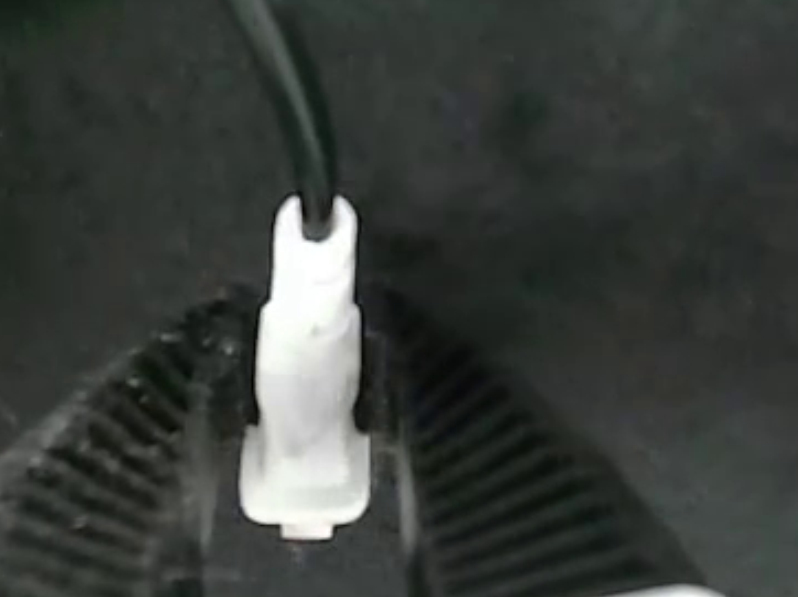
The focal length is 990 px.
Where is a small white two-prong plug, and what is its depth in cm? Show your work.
Position in the image: (303, 384)
Endpoints: (254, 368), (360, 368)
Size in pixels = 360 − 254 = 106 px
Real size ≈ 1.3 cm
Distance from the camera = focal length × real size / size in pixels = 990 × 1.3 / 106 = 12.1 cm
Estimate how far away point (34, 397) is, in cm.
15.8
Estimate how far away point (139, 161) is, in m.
0.13
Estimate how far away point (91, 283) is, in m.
0.14
